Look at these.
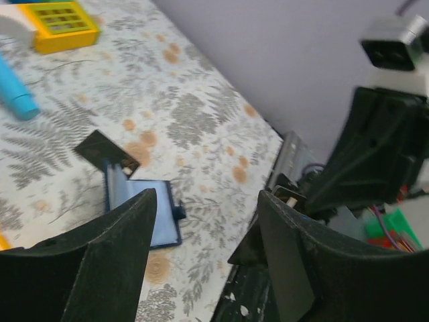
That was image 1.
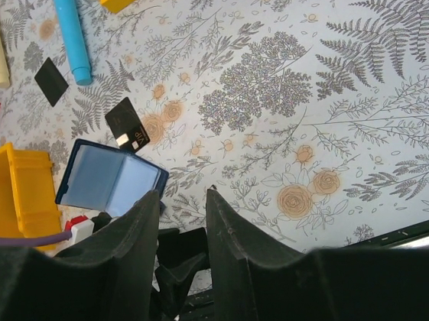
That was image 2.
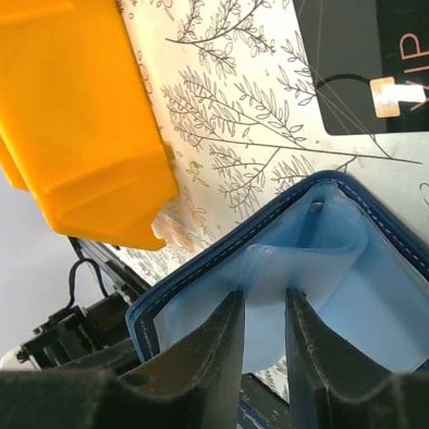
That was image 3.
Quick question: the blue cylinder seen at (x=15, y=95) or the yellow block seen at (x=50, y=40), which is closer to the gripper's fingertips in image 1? blue cylinder
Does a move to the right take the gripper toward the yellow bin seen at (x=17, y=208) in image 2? No
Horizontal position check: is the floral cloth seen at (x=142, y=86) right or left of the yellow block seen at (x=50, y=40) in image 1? right
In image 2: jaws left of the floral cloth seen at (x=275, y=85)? Yes
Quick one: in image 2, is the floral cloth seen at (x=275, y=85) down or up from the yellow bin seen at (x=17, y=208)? up
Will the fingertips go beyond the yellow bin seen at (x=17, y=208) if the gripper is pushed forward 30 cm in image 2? Yes
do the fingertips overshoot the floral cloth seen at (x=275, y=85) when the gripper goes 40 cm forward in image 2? Yes
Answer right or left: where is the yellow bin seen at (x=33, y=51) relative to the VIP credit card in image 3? left
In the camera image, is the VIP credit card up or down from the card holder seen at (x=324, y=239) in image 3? up
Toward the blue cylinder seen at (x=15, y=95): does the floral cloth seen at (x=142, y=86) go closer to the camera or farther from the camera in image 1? closer
